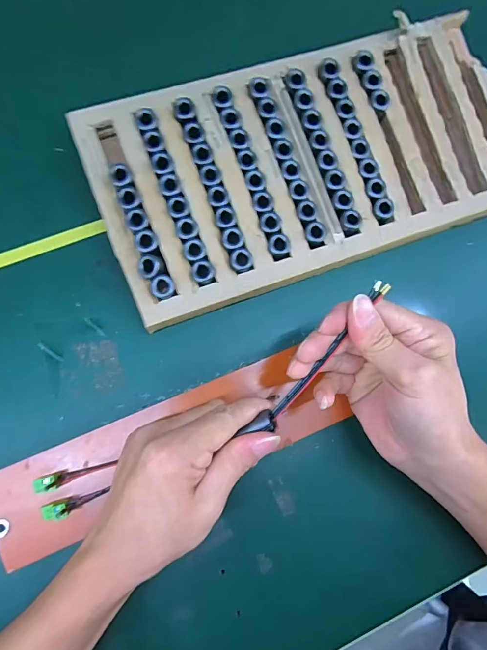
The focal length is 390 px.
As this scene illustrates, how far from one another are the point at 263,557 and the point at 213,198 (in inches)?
11.28

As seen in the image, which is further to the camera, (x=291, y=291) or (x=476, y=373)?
(x=476, y=373)

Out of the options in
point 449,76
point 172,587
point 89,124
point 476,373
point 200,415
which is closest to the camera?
point 200,415

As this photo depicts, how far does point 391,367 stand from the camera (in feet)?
0.776

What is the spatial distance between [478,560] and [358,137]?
367 millimetres

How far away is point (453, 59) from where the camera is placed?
1.212 feet

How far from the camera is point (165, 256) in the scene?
0.996 ft

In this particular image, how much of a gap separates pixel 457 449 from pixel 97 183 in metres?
0.320

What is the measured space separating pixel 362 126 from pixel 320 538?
34.3 cm

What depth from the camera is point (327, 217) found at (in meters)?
0.323

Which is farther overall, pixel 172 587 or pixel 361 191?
pixel 361 191

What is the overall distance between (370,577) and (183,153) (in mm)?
380

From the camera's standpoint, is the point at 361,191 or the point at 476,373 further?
the point at 476,373

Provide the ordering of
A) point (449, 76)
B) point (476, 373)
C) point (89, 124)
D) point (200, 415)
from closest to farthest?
point (200, 415) → point (89, 124) → point (449, 76) → point (476, 373)

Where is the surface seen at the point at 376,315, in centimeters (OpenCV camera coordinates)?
(8.5, -0.5, 24.6)

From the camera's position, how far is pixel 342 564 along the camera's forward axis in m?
0.300

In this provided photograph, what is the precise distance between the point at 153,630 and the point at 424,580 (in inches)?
9.10

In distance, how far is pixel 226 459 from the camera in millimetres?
241

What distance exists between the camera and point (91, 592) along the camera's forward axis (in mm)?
212

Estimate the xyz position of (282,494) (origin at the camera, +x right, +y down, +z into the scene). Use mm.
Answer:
(32, 141, 302)

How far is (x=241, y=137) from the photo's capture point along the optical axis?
1.073 ft

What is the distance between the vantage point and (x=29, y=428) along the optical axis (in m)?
0.293

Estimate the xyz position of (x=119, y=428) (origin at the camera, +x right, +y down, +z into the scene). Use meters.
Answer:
(-0.093, 0.080, 0.288)
